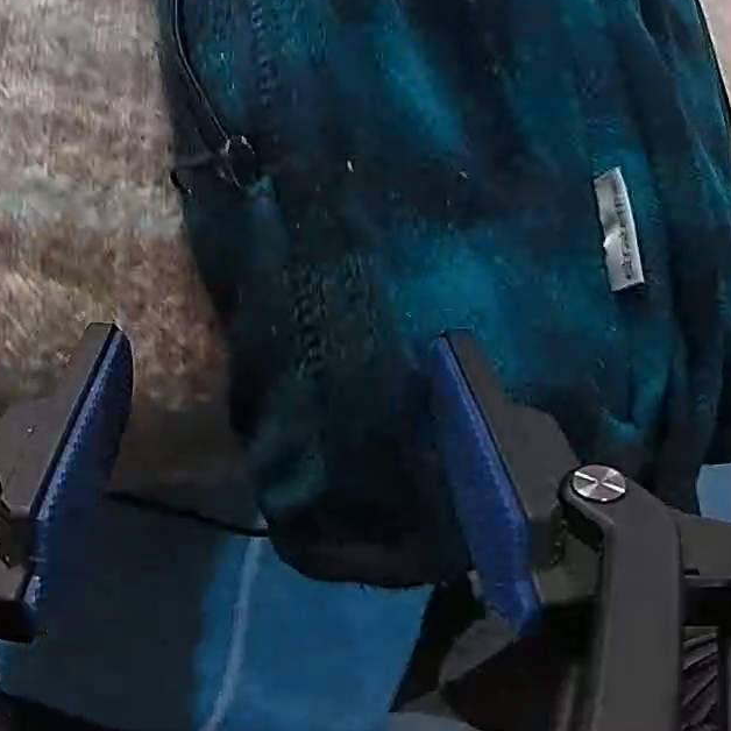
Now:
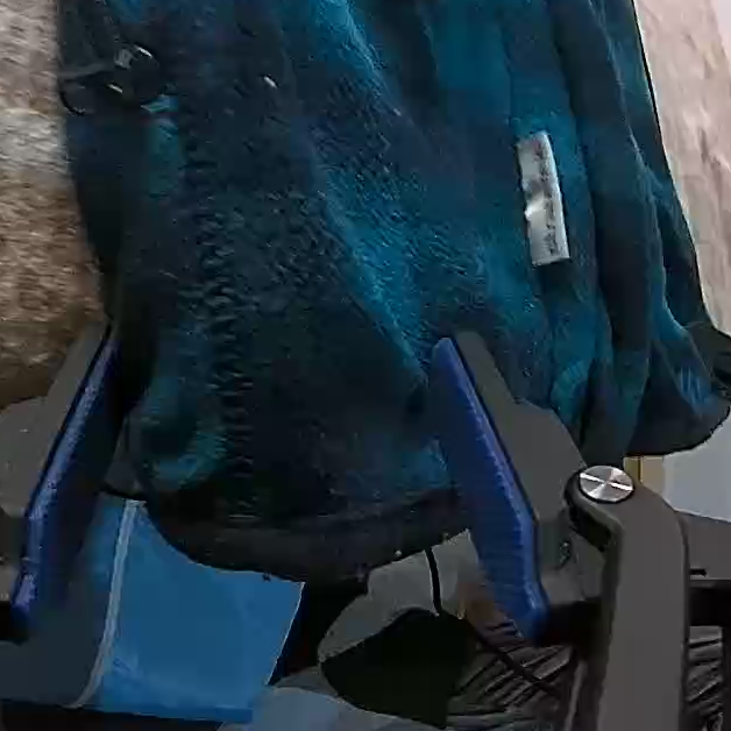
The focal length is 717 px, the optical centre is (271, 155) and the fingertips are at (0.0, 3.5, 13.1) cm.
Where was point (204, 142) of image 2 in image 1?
[300, 218]
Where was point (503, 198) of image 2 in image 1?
[582, 232]
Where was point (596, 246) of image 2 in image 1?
[670, 269]
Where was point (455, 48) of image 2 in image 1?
[533, 99]
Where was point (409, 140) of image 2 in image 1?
[486, 194]
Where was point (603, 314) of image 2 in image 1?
[677, 332]
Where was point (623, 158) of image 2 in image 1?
[691, 186]
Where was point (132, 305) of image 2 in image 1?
[242, 357]
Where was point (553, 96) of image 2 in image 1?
[624, 133]
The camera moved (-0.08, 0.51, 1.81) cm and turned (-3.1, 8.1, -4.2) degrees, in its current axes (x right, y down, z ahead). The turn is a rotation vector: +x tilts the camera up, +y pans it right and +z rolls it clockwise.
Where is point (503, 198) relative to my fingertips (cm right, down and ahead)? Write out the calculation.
In image 1: (582, 232)
Lens distortion: too large to triangulate
Estimated depth ~ 15.8 cm
Right of the camera ~ 5.3 cm
Down from the camera ~ 1.0 cm
From the fingertips = (right, down, depth) - fingertips = (5.3, 1.0, 15.8) - (0.0, 3.5, 13.1) = (5.3, -2.5, 2.7) cm
Would closing now pinch that exact spot? no
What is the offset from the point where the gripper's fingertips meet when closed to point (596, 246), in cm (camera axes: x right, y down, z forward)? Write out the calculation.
In image 1: (670, 269)
Lens distortion: too large to triangulate
Estimated depth ~ 17.3 cm
Right of the camera ~ 8.5 cm
Down from the camera ~ 2.4 cm
From the fingertips = (right, down, depth) - fingertips = (8.5, 2.4, 17.3) - (0.0, 3.5, 13.1) = (8.5, -1.1, 4.2) cm
Would closing now pinch that exact spot? no
